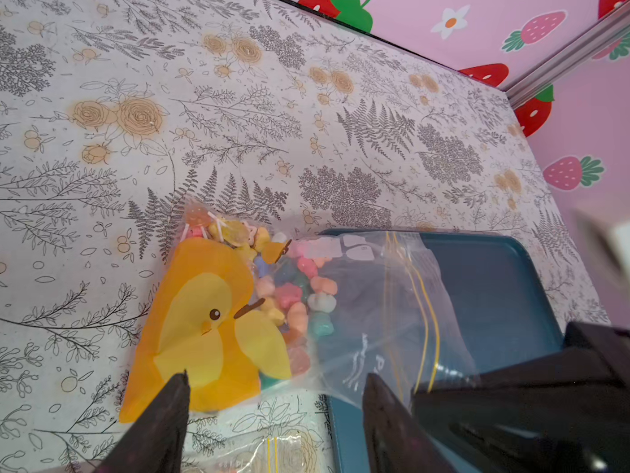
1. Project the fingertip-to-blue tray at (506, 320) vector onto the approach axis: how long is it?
214 mm
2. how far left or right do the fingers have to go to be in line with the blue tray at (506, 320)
right 282 mm
